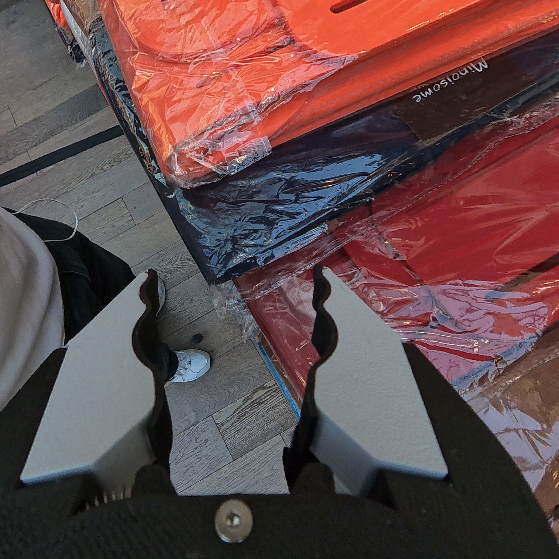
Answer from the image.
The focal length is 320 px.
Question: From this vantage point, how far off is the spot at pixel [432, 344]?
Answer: 24.5 centimeters

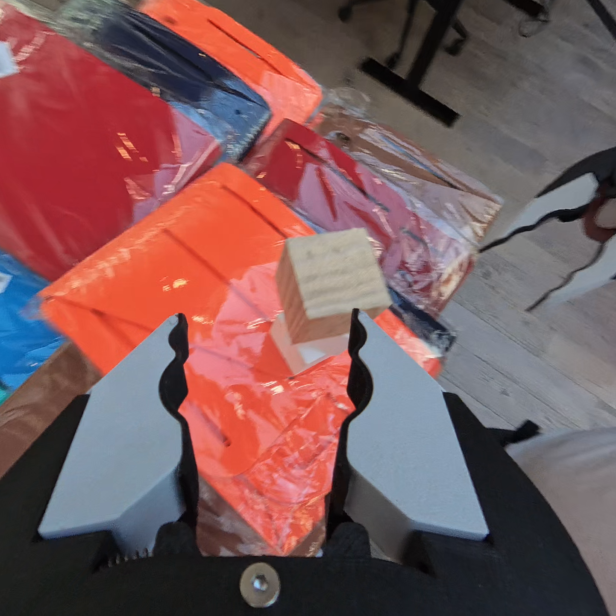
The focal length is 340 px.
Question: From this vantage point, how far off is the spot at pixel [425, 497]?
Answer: 6.5 centimeters

